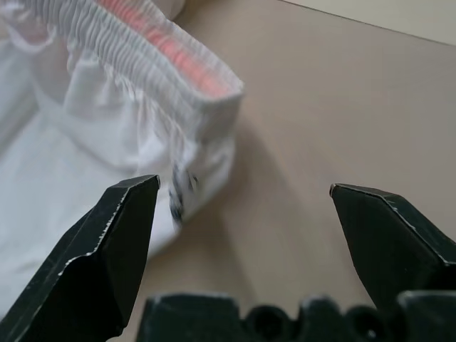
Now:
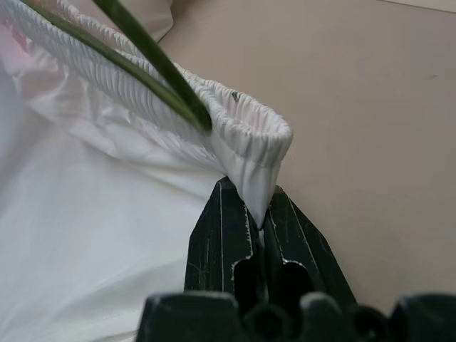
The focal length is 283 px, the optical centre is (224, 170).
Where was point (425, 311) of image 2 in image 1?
on the gripper
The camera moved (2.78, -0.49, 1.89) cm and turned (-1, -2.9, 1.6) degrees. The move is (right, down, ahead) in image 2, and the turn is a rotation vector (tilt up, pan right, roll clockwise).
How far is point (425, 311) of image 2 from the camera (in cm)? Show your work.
In image 1: it moves with the camera, so can't triangulate
Depth ≈ 4.6 cm
